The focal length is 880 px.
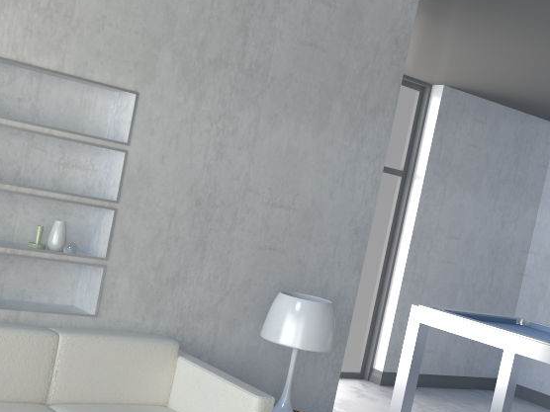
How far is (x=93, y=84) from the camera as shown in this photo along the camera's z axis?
3.76 m

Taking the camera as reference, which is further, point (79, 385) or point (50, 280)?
point (50, 280)

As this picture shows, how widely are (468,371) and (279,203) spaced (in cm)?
425

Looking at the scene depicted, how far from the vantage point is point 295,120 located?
427cm

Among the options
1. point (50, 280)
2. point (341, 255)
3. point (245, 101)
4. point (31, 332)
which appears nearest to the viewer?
point (31, 332)

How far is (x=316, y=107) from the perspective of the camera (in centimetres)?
434

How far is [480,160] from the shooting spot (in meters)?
7.58

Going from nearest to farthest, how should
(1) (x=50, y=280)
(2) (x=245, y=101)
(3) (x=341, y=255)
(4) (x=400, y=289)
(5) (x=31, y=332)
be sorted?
(5) (x=31, y=332) < (1) (x=50, y=280) < (2) (x=245, y=101) < (3) (x=341, y=255) < (4) (x=400, y=289)

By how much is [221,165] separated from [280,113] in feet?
1.34

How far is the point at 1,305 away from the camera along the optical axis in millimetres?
3555

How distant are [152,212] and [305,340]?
877 mm

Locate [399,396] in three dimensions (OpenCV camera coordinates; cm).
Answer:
(84, 129, 591)

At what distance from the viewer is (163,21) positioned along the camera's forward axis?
3.78 metres

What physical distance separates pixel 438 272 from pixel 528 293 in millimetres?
1147

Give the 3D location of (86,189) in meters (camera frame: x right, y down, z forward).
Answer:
(-0.84, -0.07, 3.89)

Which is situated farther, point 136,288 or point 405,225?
point 405,225

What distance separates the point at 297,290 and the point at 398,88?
46.8 inches

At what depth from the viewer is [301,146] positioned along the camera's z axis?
14.2 ft

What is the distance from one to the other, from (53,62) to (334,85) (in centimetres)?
147

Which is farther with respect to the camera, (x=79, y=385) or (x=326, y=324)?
(x=326, y=324)

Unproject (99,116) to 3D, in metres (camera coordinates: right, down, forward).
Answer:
(-0.78, -0.40, 3.89)

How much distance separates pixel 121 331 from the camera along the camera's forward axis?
12.6 ft

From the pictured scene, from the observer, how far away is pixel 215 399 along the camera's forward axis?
3.50m
